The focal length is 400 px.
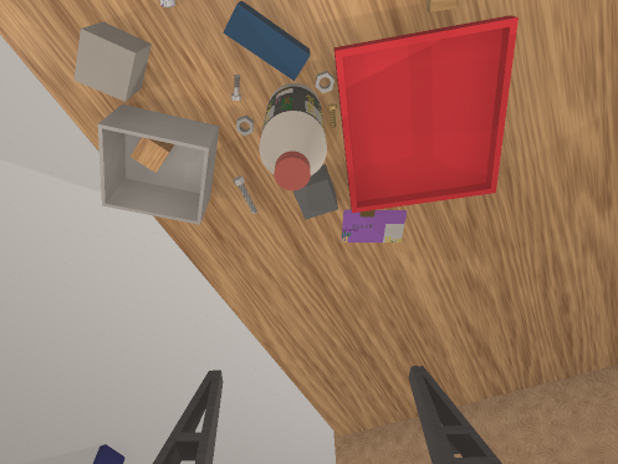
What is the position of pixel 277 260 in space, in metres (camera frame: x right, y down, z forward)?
(-0.047, 0.042, 0.590)

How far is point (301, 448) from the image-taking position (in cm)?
208.2

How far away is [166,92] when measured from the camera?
449mm

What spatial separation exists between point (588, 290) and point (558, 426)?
257 millimetres

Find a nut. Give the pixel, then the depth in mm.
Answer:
(327, 87), 444 mm

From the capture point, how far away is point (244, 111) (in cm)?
46.4

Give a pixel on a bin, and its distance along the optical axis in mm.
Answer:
(173, 176), 505 mm

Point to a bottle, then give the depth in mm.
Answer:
(294, 136), 341 mm

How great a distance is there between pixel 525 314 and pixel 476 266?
144 mm

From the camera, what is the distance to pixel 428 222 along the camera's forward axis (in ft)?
1.827

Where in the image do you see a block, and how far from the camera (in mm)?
[266,40], 390 mm

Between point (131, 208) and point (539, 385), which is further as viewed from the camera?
point (539, 385)

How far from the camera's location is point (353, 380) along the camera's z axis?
0.755m

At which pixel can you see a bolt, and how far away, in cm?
(332,115), 46.2 cm

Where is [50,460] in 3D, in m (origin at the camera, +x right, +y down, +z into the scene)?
(-1.419, 1.252, 2.126)

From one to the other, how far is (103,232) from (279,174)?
116.5 cm

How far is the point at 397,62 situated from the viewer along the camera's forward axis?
0.436m

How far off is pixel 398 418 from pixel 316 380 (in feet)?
0.710

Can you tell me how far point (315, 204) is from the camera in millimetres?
486

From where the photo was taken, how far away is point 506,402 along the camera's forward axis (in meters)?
0.774
